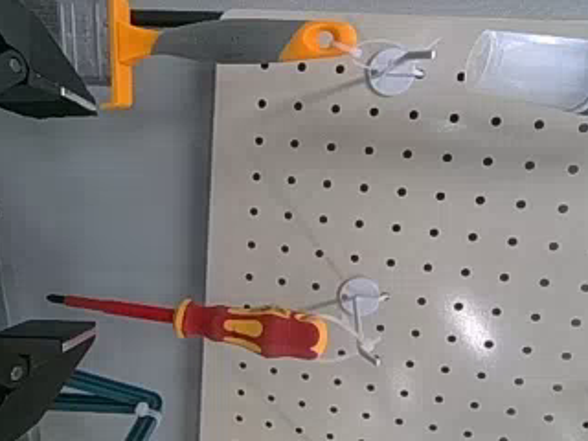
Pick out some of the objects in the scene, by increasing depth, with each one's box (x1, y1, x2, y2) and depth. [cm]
red yellow screwdriver: [48, 294, 327, 360]; 24.8 cm
white hook: [338, 277, 390, 366]; 33.1 cm

